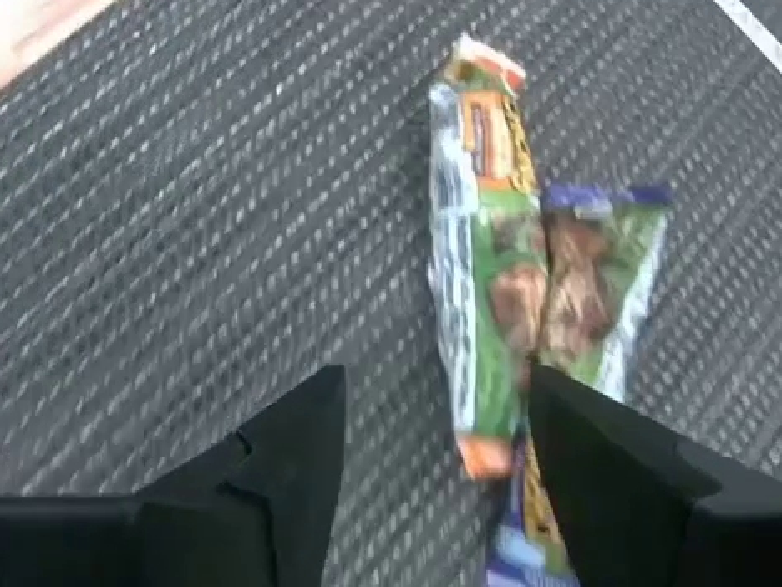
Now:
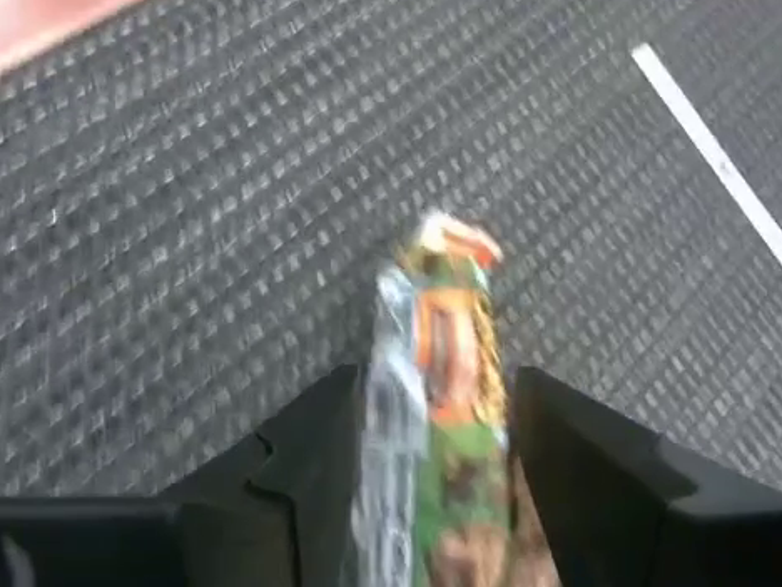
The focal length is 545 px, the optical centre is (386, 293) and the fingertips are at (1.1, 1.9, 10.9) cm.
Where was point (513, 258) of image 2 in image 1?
[536, 83]
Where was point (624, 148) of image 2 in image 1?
out of view
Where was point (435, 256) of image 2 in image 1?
[469, 65]
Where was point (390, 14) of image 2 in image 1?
out of view
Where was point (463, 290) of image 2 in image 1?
[494, 93]
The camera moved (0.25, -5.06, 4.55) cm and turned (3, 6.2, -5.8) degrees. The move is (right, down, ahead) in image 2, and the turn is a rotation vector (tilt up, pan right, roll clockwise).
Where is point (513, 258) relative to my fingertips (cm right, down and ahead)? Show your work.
Match in image 1: (536, 83)
Lens distortion: small
Corrected for the turn = (536, 83) rotated by (-3, -6.2, 5.8) degrees = (490, 132)
Parallax in y = 132 - 258 = -126 px
Pixels from centre = 132 - 293 = -161 px
Depth = (focal length × move down - pixels from centre × move ahead) / parallax = (545 × (-5.06) - (-161) × 4.55) / (-126) = (-2757.7 - (-732.55)) / (-126) = -2025.15 / (-126) = 16.1 cm
Right of the camera = (x - centre x) × depth / focal length = (513 - 386) × 16.1 / 545 = 3.8 cm
Down from the camera = (y - centre y) × depth / focal length = (258 - 293) × 16.1 / 545 = -1.0 cm
Offset = (right, down, depth) - fingertips = (3.8, -1.0, 16.1) - (1.1, 1.9, 10.9) = (2.7, -2.9, 5.2) cm
Would the fingertips close on that exact spot? no
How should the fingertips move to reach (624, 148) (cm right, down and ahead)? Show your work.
Match in image 1: out of view, so can't triangulate
Depth by eye ≈ 18.2 cm
Right of the camera = (x - centre x) × depth / focal length = (624 - 386) × 18.2 / 545 = 7.9 cm
Down from the camera = (y - centre y) × depth / focal length = (148 - 293) × 18.2 / 545 = -4.8 cm
Offset = (right, down, depth) - fingertips = (7.9, -4.8, 18.2) - (1.1, 1.9, 10.9) = (6.8, -6.7, 7.3) cm
Would the fingertips close on that exact spot? no
